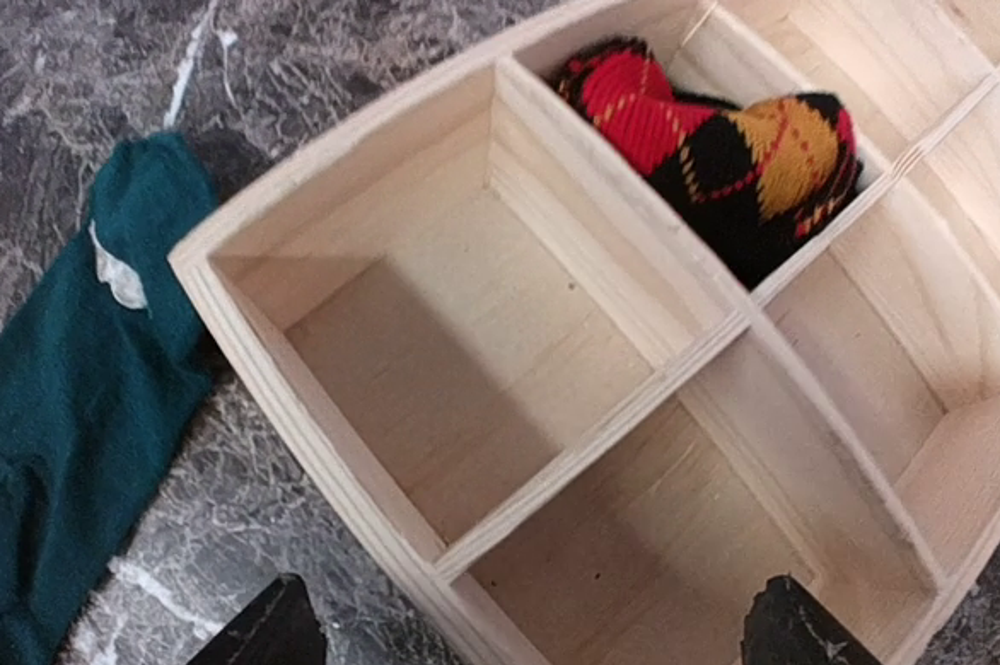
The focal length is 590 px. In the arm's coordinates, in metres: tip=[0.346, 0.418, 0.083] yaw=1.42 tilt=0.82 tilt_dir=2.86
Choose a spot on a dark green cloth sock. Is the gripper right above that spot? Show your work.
Dark green cloth sock: pixel (104, 379)
Going straight down, the gripper lands at: (505, 581)
Gap right in the picture ~ -0.115 m
Gap up in the picture ~ 0.048 m
Picture right, in the arm's axes = (cos(yaw), sin(yaw)) = (cos(1.42), sin(1.42)) = (0.150, 0.989)
Picture up, in the arm's axes = (-sin(yaw), cos(yaw)) = (-0.989, 0.150)
Move = gap right * picture right + gap up * picture up = -0.115 * (0.150, 0.989) + 0.048 * (-0.989, 0.150) = (-0.065, -0.107) m
Target = tip + move = (0.346, 0.418) + (-0.065, -0.107) = (0.281, 0.311) m
Distance to move = sqrt((-0.065)**2 + (-0.107)**2) = 0.125 m
Lined up (within 0.02 m)? 0.125 >= 0.02, so no
